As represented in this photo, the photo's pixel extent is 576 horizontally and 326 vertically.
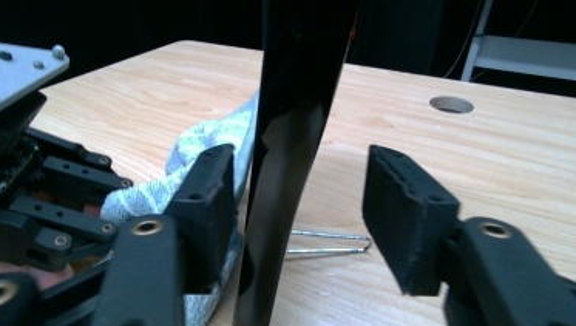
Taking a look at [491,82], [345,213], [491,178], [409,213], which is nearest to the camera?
[409,213]

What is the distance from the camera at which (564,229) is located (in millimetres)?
247

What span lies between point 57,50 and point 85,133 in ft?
0.830

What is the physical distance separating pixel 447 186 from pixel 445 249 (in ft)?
0.778

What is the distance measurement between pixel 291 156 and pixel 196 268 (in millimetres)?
37

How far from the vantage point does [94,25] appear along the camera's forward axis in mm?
1102

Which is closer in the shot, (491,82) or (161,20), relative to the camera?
(161,20)

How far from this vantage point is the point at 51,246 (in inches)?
5.84

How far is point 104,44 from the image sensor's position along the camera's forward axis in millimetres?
1149

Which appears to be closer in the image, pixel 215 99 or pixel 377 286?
pixel 377 286

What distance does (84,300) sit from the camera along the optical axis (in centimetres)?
6.2

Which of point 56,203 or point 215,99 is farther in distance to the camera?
point 215,99

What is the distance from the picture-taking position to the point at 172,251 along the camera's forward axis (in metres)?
0.061

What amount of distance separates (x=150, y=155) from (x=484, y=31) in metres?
1.690

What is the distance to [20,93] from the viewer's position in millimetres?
135

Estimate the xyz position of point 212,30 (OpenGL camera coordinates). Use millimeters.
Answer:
(-340, 595, -1481)

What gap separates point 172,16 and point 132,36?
0.675 feet

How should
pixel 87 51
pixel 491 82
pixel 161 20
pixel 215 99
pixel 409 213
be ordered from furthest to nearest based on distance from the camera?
pixel 491 82 > pixel 161 20 > pixel 87 51 > pixel 215 99 > pixel 409 213

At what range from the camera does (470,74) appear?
1.646 metres

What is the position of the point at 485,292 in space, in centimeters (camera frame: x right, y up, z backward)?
(3.3, -2.2, -5.8)

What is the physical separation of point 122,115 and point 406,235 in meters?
0.420

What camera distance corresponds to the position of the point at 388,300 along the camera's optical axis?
203 mm

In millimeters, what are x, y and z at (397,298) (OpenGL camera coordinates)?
(65, -81, -204)
